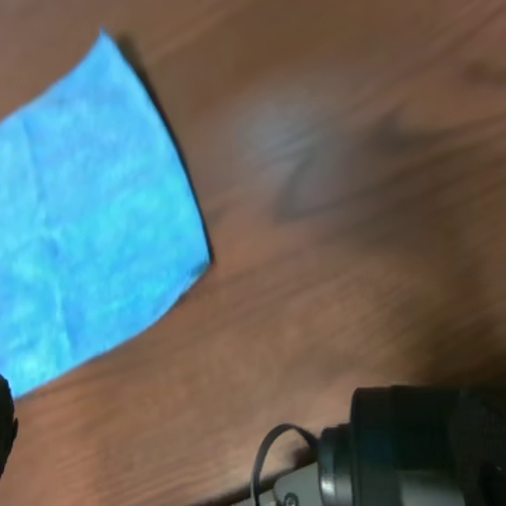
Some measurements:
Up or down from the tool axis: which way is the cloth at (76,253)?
Down.
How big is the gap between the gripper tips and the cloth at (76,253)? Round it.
35cm.
